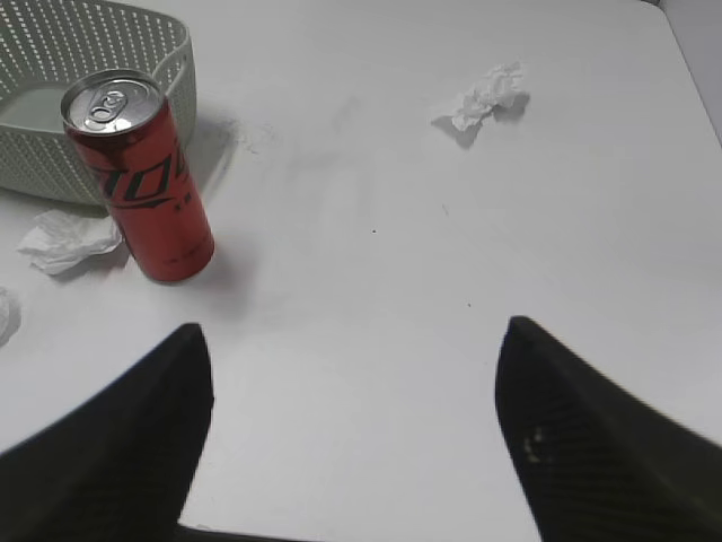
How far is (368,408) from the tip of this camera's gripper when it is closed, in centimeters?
24.5

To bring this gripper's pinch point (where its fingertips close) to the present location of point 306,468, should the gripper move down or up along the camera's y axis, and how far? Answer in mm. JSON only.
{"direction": "down", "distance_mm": 106}

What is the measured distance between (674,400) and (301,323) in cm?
24.4

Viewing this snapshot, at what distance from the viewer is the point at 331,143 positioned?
0.511 m

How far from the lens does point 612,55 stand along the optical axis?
57.3cm

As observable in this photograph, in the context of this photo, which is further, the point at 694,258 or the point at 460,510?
the point at 694,258

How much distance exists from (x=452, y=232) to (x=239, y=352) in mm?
187

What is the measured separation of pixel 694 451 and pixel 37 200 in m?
0.526

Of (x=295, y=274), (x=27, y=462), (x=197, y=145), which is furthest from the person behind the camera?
(x=197, y=145)

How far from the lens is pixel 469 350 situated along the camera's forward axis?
0.374 m

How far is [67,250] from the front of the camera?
414 mm

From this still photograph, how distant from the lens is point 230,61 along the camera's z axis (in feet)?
1.960

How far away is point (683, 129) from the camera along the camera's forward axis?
0.495 meters

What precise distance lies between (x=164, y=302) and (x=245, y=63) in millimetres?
298

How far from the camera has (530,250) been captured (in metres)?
0.422

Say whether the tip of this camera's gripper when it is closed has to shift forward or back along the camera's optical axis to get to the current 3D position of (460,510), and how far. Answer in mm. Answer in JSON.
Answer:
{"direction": "forward", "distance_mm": 194}

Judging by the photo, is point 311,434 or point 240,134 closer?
point 311,434

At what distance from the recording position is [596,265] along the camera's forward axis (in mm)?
408

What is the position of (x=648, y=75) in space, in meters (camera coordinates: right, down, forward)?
(0.280, -0.173, 0.550)

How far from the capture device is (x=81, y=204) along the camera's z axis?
0.466 metres

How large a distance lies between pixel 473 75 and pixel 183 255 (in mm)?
342

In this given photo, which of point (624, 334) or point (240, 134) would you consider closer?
point (624, 334)

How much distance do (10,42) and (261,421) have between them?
44.0cm

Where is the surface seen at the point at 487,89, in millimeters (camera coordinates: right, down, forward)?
(114, -147, 510)

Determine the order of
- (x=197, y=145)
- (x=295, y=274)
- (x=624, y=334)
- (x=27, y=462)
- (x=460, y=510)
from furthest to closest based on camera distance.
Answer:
1. (x=197, y=145)
2. (x=295, y=274)
3. (x=624, y=334)
4. (x=460, y=510)
5. (x=27, y=462)

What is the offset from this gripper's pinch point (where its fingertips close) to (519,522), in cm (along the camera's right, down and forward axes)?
(8.8, 12.6, 18.9)

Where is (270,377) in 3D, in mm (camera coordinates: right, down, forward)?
(-63, 86, 373)
